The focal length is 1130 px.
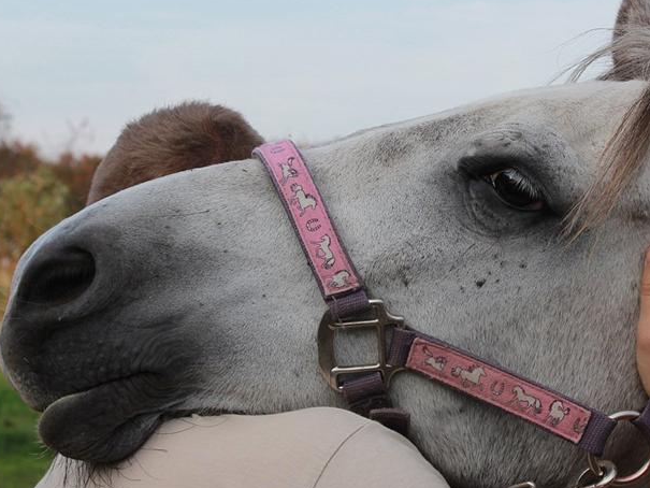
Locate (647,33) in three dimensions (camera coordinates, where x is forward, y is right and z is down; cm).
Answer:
(227, 66, -43)

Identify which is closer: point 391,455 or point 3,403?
point 391,455

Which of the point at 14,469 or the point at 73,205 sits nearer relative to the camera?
the point at 14,469

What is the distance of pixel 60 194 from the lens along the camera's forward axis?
15.3 metres

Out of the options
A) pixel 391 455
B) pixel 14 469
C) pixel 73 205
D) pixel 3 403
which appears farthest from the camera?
pixel 73 205

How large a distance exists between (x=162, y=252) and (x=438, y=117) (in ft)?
1.83

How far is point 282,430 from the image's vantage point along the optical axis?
1654mm

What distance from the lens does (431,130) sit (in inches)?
78.0

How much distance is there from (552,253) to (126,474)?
30.2 inches

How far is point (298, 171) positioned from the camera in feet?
6.44

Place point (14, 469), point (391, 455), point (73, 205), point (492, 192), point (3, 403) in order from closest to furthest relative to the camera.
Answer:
point (391, 455)
point (492, 192)
point (14, 469)
point (3, 403)
point (73, 205)

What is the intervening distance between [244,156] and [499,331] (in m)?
0.91

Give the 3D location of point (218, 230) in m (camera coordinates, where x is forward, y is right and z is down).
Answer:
(1.89, -0.18, -0.02)

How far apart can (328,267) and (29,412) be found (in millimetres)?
9832

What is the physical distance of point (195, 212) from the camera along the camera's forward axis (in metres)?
1.90

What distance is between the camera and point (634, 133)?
1.86 m

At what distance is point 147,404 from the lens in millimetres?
1791

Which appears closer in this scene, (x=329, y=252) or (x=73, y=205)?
(x=329, y=252)

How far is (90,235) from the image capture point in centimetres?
181

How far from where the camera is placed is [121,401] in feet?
5.85

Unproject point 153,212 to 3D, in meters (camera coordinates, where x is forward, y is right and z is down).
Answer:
(1.88, -0.28, -0.05)

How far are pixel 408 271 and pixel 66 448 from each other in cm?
61

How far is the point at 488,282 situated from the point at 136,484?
0.64 meters
